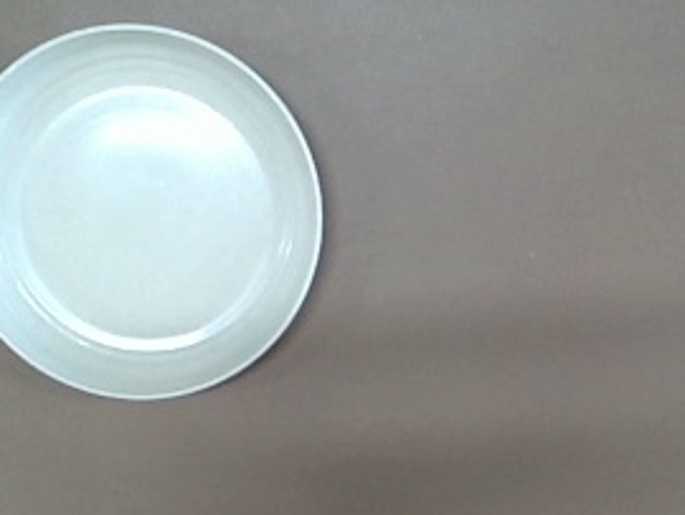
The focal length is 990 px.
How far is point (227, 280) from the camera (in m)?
0.54
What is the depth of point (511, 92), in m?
0.53
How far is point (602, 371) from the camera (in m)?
0.55
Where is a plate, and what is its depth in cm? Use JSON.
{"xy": [133, 201], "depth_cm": 53.5}
